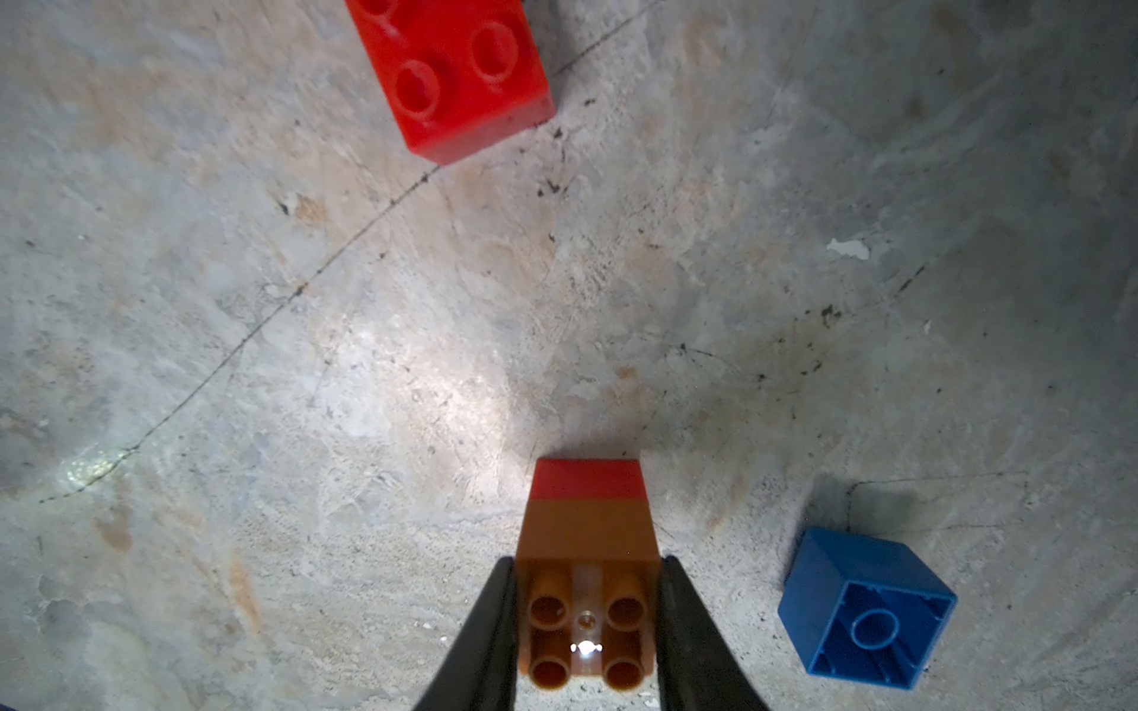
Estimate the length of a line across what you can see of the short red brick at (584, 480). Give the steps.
Physical span ≈ 2.9 cm
Endpoints: (533, 480), (642, 480)
Apparent span = 642 − 533 = 109 px
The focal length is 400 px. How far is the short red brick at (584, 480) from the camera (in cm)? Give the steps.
Distance = focal length × physical span / apparent span = 400 × 2.9 / 109 = 10.6 cm
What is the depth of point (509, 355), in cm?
10.5
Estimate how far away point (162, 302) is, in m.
0.099
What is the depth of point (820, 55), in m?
0.088
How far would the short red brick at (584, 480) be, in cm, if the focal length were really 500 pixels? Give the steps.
Distance = focal length × physical span / apparent span = 500 × 2.9 / 109 = 13.3 cm
